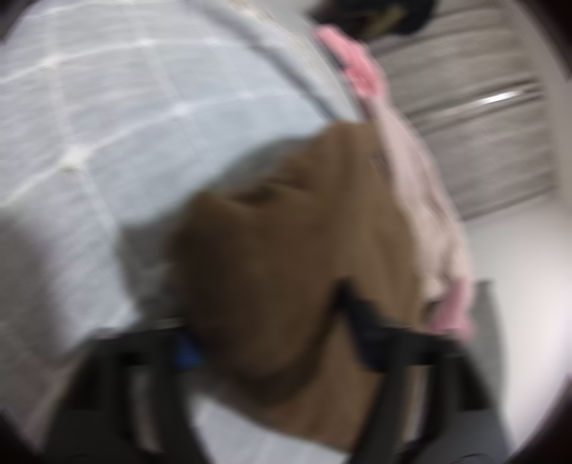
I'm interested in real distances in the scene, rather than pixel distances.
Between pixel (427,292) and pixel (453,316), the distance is 7.7 in.
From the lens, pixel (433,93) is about 46.9 in away.
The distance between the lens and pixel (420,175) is 27.6 in.
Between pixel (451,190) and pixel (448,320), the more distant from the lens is pixel (451,190).
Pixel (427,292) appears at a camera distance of 24.9 in.
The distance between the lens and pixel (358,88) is 22.5 in.
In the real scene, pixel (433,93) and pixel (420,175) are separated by 49.1 in, point to point.
